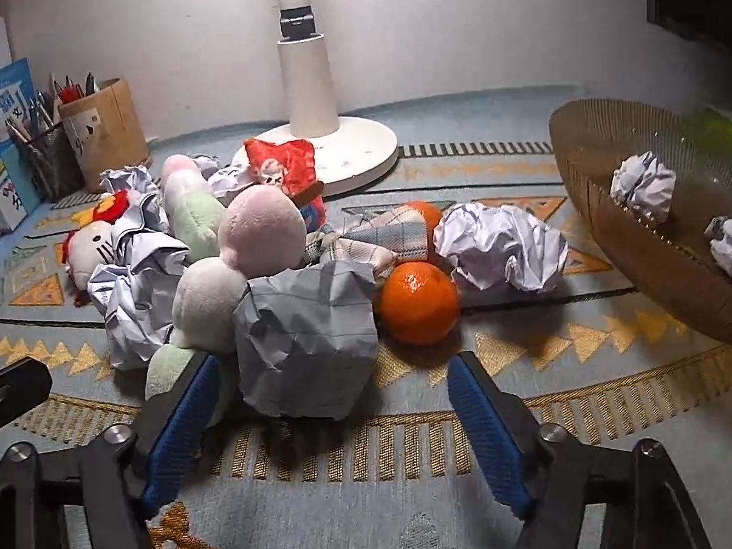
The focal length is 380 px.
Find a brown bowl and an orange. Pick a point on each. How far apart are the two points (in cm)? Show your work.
Brown bowl: at (600, 193), depth ≈ 14.2 cm
Orange: at (418, 305), depth ≈ 16.4 cm
Gap in the image plane ≈ 10.2 cm
Depth gap = 16.4 − 14.2 = 2.2 cm
Straight-line distance = √(gap in the image plane² + depth gap²) = √(10.2² + 2.2²) = 10.4 cm
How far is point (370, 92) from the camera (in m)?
0.401
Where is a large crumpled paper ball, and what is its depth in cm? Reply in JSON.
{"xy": [305, 342], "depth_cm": 13.3}
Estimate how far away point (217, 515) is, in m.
0.125
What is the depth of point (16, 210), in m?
0.377
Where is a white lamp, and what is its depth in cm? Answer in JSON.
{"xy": [305, 84], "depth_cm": 32.8}
